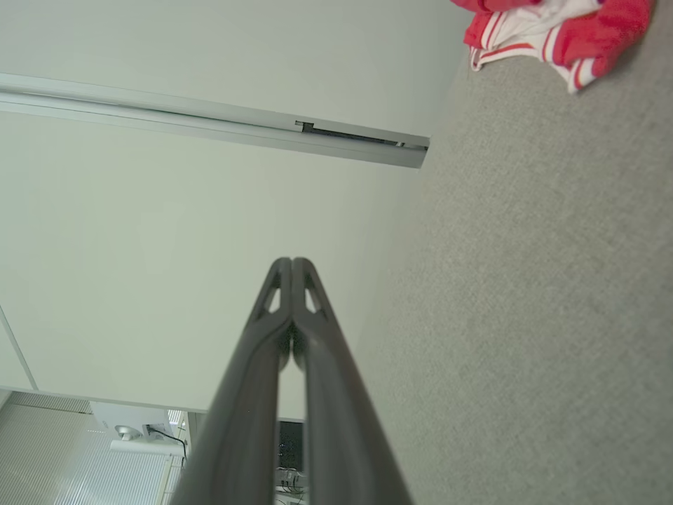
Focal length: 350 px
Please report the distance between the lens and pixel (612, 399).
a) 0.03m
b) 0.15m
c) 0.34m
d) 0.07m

b) 0.15m

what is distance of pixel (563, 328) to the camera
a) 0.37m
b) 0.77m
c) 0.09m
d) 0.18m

d) 0.18m

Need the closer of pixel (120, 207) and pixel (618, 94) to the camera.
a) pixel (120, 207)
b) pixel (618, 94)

b) pixel (618, 94)

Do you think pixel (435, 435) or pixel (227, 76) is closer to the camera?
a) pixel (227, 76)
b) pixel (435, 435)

b) pixel (435, 435)

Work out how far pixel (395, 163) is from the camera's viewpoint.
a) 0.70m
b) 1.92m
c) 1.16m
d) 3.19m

a) 0.70m

